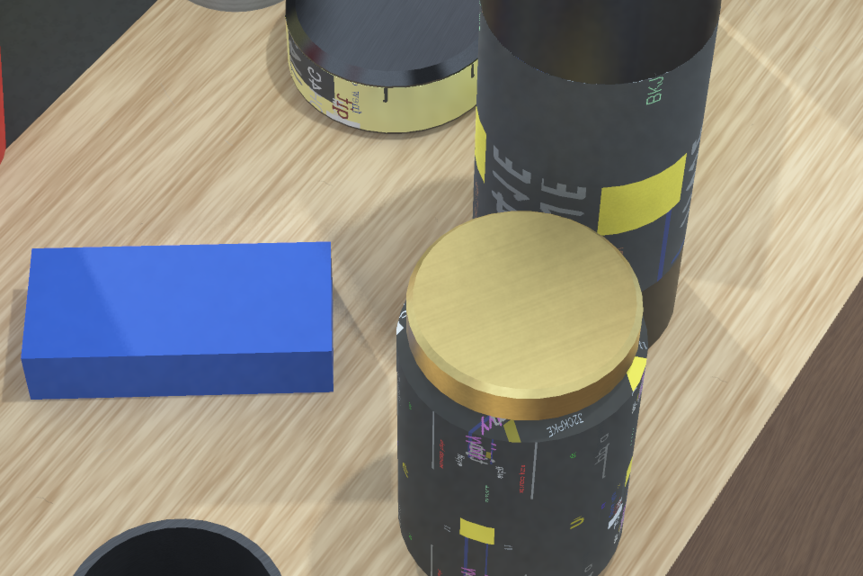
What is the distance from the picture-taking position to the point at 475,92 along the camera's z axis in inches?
33.50

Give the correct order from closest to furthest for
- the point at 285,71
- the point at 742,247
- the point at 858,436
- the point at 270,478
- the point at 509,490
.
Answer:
the point at 509,490 → the point at 270,478 → the point at 742,247 → the point at 285,71 → the point at 858,436

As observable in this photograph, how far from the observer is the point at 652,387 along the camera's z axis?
78.0cm

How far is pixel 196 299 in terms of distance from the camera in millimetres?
772

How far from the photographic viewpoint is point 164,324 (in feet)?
2.510

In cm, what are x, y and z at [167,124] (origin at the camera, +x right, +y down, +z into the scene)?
(-10.4, -6.4, 85.6)

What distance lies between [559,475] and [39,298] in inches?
8.57

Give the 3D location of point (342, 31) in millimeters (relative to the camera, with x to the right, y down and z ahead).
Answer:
(-34, -98, 839)

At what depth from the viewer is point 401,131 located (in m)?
0.848

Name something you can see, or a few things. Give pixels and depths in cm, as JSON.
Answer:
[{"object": "jar", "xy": [518, 398], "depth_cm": 62.8}]

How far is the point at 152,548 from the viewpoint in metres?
0.652

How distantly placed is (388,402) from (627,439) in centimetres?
12.7

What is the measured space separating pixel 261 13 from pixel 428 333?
0.292m

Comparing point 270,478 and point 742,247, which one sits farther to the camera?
point 742,247

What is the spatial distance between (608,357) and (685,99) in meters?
0.099

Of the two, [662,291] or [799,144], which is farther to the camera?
[799,144]

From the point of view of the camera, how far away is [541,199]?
2.343 ft

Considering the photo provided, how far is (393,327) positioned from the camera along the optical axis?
796mm
